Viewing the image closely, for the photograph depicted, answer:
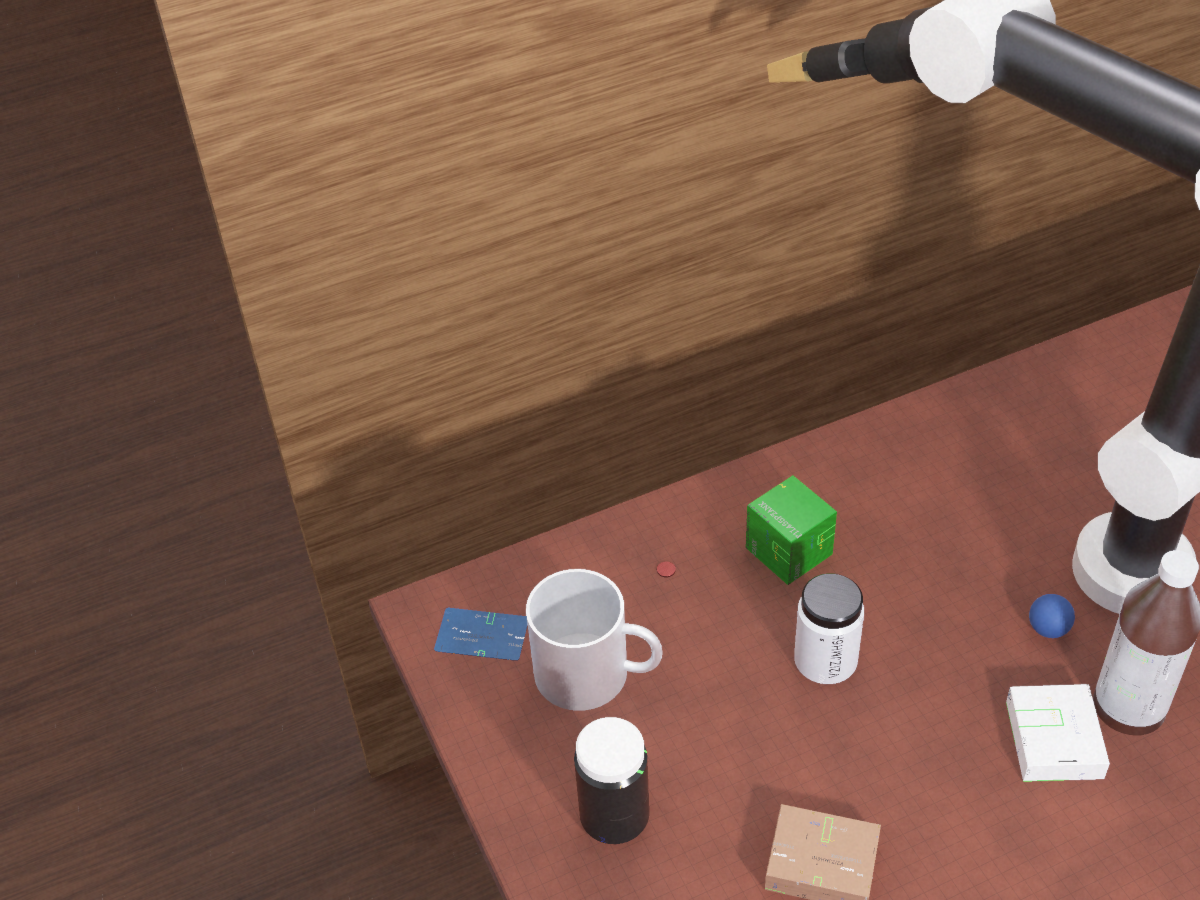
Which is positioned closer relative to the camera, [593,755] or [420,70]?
[593,755]

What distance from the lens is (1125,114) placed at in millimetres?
1289

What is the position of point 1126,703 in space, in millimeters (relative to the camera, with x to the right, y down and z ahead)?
(478, 230, 1454)

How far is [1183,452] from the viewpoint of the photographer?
1428mm

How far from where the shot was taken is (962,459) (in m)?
1.724

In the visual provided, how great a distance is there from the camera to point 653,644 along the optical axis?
1.486 m

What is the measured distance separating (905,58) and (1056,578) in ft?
1.770

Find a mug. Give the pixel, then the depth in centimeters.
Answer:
[579,621], 156.9 centimeters

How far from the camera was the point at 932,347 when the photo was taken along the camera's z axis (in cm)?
228.5

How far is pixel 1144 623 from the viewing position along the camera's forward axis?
1.380m

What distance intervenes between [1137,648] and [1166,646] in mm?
26

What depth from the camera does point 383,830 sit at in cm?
234.1

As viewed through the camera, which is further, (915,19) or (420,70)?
(420,70)

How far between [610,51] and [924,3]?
40.0cm

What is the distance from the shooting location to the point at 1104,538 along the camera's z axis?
62.47 inches

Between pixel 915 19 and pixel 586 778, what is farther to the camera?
pixel 915 19

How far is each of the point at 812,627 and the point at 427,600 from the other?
39.9 cm

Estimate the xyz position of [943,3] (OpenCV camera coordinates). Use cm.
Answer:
(30.0, -39.0, 140.0)
